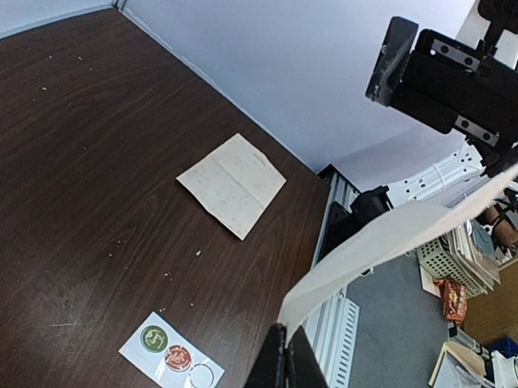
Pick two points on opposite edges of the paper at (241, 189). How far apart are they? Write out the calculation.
Actual size ≈ 13.8 cm
Opposite edges: (207, 155), (263, 210)
Apparent size = √((263 − 207)² + (210 − 155)²) = 78 px
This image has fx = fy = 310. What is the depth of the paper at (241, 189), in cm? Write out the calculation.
Depth = focal length × actual size ÷ apparent size = 310 × 13.8 ÷ 78 = 54.8 cm
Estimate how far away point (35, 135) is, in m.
0.333
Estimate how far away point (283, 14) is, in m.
0.606
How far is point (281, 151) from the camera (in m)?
0.693
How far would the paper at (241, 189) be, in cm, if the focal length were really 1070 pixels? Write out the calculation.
Depth = focal length × actual size ÷ apparent size = 1070 × 13.8 ÷ 78 = 189.3 cm
